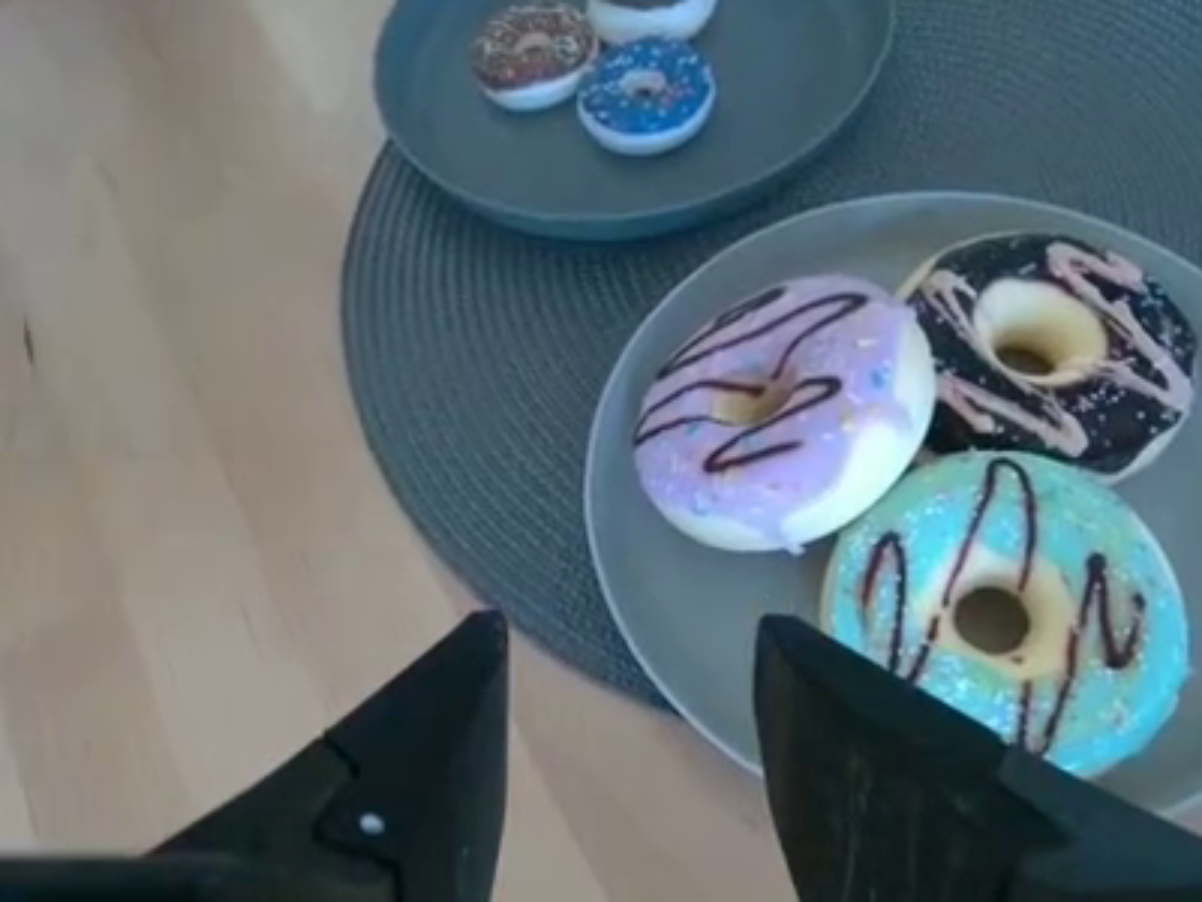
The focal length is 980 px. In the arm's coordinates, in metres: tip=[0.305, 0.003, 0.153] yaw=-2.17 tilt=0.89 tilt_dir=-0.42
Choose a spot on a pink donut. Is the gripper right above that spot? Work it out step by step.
Pink donut: pixel (776, 407)
Where the gripper would land: (731, 894)
Error right in the image ≈ 0.023 m
Error up in the image ≈ 0.111 m
Image right, in the arm's axes = (cos(yaw), sin(yaw)) = (cos(-2.17), sin(-2.17)) = (-0.564, -0.826)
Image up, in the arm's axes = (-sin(yaw), cos(yaw)) = (0.826, -0.564)
Move = error right * image right + error up * image up = 0.023 * (-0.564, -0.826) + 0.111 * (0.826, -0.564) = (0.079, -0.082) m
Target = tip + move = (0.305, 0.003) + (0.079, -0.082) = (0.384, -0.079) m
Distance to move = sqrt(0.079^2 + (-0.082)^2) = 0.114 m
Lined up (within 0.02 m)? 0.114 >= 0.02, so no
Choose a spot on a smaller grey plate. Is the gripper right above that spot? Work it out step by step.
Smaller grey plate: pixel (797, 91)
Where the gripper would land: (731, 894)
Error right in the image ≈ 0.048 m
Error up in the image ≈ 0.275 m
Image right, in the arm's axes = (cos(yaw), sin(yaw)) = (cos(-2.17), sin(-2.17)) = (-0.564, -0.826)
Image up, in the arm's axes = (-sin(yaw), cos(yaw)) = (0.826, -0.564)
Move = error right * image right + error up * image up = 0.048 * (-0.564, -0.826) + 0.275 * (0.826, -0.564) = (0.200, -0.195) m
Target = tip + move = (0.305, 0.003) + (0.200, -0.195) = (0.505, -0.192) m
Distance to move = sqrt(0.200^2 + (-0.195)^2) = 0.279 m
Lined up (within 0.02 m)? 0.279 >= 0.02, so no
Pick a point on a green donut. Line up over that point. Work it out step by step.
Green donut: pixel (999, 608)
Where the gripper would land: (731, 894)
Error right in the image ≈ 0.073 m
Error up in the image ≈ 0.063 m
Image right, in the arm's axes = (cos(yaw), sin(yaw)) = (cos(-2.17), sin(-2.17)) = (-0.564, -0.826)
Image up, in the arm's axes = (-sin(yaw), cos(yaw)) = (0.826, -0.564)
Move = error right * image right + error up * image up = 0.073 * (-0.564, -0.826) + 0.063 * (0.826, -0.564) = (0.011, -0.096) m
Target = tip + move = (0.305, 0.003) + (0.011, -0.096) = (0.316, -0.093) m
Distance to move = sqrt(0.011^2 + (-0.096)^2) = 0.097 m
Lined up to begin with (within 0.02 m)? 0.097 >= 0.02, so no
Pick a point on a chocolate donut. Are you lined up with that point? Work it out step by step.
Chocolate donut: pixel (1059, 350)
Where the gripper would land: (731, 894)
Error right in the image ≈ 0.103 m
Error up in the image ≈ 0.136 m
Image right, in the arm's axes = (cos(yaw), sin(yaw)) = (cos(-2.17), sin(-2.17)) = (-0.564, -0.826)
Image up, in the arm's axes = (-sin(yaw), cos(yaw)) = (0.826, -0.564)
Move = error right * image right + error up * image up = 0.103 * (-0.564, -0.826) + 0.136 * (0.826, -0.564) = (0.054, -0.162) m
Target = tip + move = (0.305, 0.003) + (0.054, -0.162) = (0.359, -0.159) m
Distance to move = sqrt(0.054^2 + (-0.162)^2) = 0.171 m
Lined up (within 0.02 m)? 0.171 >= 0.02, so no
